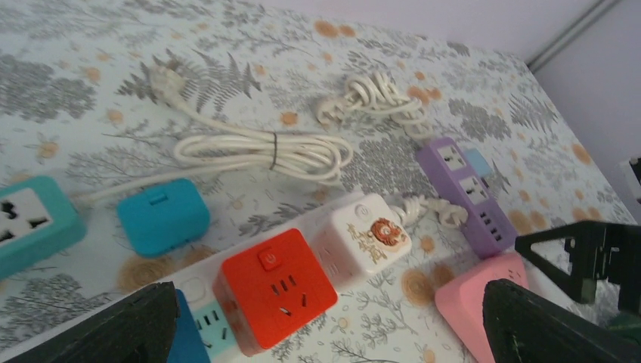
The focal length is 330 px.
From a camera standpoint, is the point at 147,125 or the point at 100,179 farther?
the point at 147,125

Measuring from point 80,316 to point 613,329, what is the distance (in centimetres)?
56.3

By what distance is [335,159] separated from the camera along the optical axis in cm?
34.9

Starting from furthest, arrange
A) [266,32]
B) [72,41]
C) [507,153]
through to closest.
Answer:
[507,153] > [266,32] > [72,41]

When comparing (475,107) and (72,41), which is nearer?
(72,41)

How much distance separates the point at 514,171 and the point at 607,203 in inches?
8.22

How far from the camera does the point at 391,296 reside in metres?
0.330

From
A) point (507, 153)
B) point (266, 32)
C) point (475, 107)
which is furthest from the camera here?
point (475, 107)

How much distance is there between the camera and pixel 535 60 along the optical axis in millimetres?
752

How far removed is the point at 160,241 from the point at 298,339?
140mm

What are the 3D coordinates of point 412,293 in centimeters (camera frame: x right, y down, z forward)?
(9.4, 11.8, 34.0)

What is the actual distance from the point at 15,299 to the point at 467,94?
63.2 centimetres

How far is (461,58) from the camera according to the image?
634 millimetres

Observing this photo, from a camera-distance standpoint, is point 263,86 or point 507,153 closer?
point 263,86

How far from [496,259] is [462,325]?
97 millimetres

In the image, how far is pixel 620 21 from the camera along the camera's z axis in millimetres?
621

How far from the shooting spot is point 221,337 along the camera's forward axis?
0.233 meters

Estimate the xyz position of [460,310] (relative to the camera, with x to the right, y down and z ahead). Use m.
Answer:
(0.128, 0.120, 0.300)

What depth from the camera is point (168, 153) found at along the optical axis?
31.9cm

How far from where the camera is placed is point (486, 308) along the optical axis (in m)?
0.093

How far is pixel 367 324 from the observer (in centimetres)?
30.6

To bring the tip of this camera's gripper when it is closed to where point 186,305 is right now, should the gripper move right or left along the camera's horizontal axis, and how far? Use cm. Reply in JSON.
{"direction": "left", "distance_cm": 7.8}

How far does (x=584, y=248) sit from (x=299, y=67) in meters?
0.372

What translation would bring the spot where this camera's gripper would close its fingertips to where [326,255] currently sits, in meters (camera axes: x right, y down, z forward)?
(0.002, 0.026, 0.169)

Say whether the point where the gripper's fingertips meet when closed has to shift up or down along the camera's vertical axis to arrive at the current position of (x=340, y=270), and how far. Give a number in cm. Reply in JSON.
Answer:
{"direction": "down", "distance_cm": 3.5}

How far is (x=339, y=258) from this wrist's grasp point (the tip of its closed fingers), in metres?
0.158

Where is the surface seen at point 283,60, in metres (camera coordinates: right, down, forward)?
(-0.052, -0.164, 0.447)
